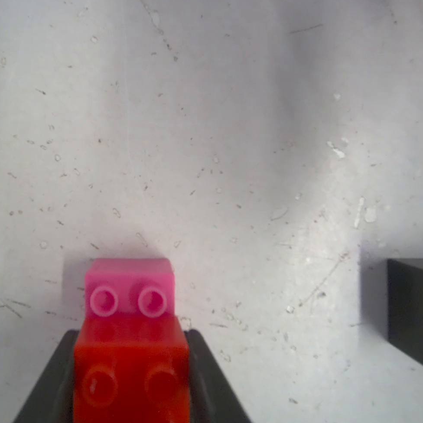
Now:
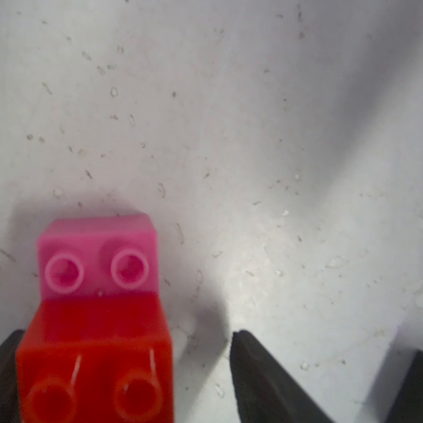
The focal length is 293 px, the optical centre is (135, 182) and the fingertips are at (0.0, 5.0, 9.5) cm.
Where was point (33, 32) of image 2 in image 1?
out of view
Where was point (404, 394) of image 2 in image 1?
[392, 303]
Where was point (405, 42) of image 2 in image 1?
[257, 26]
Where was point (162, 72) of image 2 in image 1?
[85, 129]
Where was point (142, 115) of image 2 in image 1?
[82, 164]
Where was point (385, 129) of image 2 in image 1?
[270, 94]
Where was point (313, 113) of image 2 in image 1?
[208, 108]
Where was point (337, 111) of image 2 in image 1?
[227, 98]
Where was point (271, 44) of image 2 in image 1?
[156, 75]
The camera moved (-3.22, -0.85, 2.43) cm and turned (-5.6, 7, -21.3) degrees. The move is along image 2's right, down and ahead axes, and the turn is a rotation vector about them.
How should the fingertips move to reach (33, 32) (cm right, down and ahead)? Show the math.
In image 1: out of view, so can't triangulate
Estimated depth ≈ 8.8 cm
Right of the camera ≈ -3.1 cm
Down from the camera ≈ -4.2 cm
From the fingertips = (right, down, depth) - fingertips = (-3.1, -4.2, 8.8) - (0.0, 5.0, 9.5) = (-3.1, -9.2, -0.7) cm
Would the fingertips close on that exact spot? no
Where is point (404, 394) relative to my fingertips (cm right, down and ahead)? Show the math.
In image 1: (392, 303)
Lens distortion: small
With the camera's turn undone = (392, 303) rotated by (5.6, -7, 21.3) degrees = (279, 331)
Parallax in x = 279 - 404 = -125 px
Pixels from centre = 279 - 135 = 144 px
Depth = (focal length × move right - pixels from centre × move ahead) / parallax = (293 × (-3.22) - 144 × 2.43) / (-125) = (-943.46 - 349.92) / (-125) = -1293.38 / (-125) = 10.3 cm
Right of the camera ≈ 9.5 cm
Down from the camera ≈ 7.0 cm
From the fingertips = (right, down, depth) - fingertips = (9.5, 7.0, 10.3) - (0.0, 5.0, 9.5) = (9.5, 2.0, 0.8) cm
Would the fingertips close on that exact spot? no
